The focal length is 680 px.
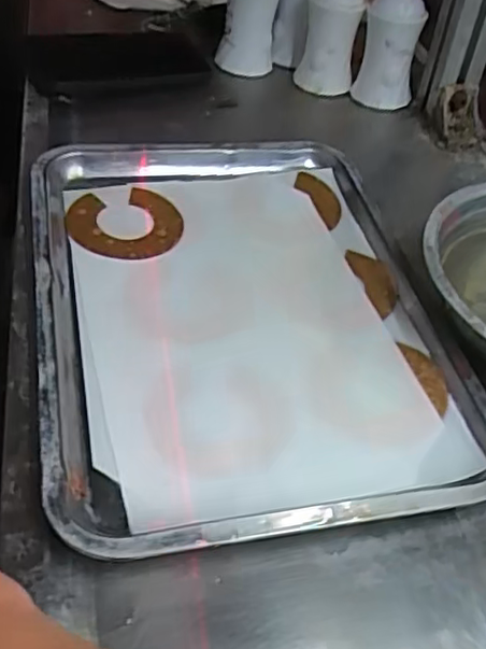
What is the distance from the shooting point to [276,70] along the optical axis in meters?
0.735

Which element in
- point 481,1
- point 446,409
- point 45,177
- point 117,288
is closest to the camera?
point 446,409

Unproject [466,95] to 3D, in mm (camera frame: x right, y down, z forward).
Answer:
(212, -217, 656)

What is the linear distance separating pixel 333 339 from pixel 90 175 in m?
0.236

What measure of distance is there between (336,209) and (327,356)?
152 mm

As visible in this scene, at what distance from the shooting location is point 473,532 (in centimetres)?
36.2

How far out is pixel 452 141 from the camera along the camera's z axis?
0.656 m

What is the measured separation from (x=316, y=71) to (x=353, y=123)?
6.6cm

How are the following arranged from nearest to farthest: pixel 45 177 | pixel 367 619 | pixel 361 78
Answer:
pixel 367 619 → pixel 45 177 → pixel 361 78

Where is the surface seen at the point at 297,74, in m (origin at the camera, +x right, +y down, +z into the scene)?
(0.057, -0.259, 0.721)

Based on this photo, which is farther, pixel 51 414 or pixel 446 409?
pixel 446 409

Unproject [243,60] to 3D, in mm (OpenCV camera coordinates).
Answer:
(1, -271, 717)

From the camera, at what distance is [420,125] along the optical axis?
687mm

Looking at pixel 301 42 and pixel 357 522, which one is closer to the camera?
pixel 357 522

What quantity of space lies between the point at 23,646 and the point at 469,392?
0.298m

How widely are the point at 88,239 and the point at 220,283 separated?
3.93 inches

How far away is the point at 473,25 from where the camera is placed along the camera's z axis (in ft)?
2.028

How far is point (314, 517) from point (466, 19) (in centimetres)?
48.9

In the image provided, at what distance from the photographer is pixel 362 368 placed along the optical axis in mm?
435

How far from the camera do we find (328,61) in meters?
0.710

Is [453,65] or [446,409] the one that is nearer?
[446,409]

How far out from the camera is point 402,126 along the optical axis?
700 mm

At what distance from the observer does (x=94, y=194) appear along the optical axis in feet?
1.745
